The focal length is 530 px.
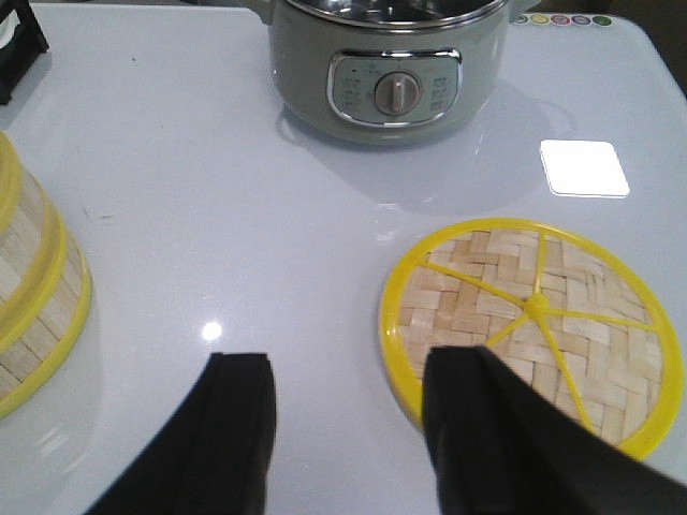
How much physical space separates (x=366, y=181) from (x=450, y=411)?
1.469 feet

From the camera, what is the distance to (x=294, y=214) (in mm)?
499

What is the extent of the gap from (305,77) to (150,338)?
0.896 feet

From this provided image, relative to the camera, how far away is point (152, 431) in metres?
0.368

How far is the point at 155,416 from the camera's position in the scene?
1.231ft

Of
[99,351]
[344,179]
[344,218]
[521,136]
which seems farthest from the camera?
[521,136]

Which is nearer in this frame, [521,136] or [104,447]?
[104,447]

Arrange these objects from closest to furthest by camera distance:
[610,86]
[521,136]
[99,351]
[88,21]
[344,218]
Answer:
[99,351]
[344,218]
[521,136]
[610,86]
[88,21]

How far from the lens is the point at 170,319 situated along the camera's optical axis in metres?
0.425

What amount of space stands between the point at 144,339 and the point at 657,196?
0.487 metres

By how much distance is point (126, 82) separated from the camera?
2.065 ft

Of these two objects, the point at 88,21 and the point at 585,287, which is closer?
the point at 585,287

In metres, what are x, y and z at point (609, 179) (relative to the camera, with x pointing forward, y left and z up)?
(0.532, -0.268, 0.065)

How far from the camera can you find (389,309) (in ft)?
1.330

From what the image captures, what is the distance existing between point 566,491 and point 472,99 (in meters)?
0.498

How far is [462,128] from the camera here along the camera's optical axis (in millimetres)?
582

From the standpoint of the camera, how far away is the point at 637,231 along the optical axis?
49.0 centimetres

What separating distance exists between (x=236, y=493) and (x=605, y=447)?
5.0 cm

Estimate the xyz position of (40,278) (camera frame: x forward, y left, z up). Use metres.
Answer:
(0.367, 0.206, -0.023)

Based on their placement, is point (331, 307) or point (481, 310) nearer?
point (481, 310)

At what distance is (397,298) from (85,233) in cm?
28.8

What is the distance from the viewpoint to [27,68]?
0.639 m

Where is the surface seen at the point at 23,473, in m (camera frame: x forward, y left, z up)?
(0.350, 0.208, -0.150)
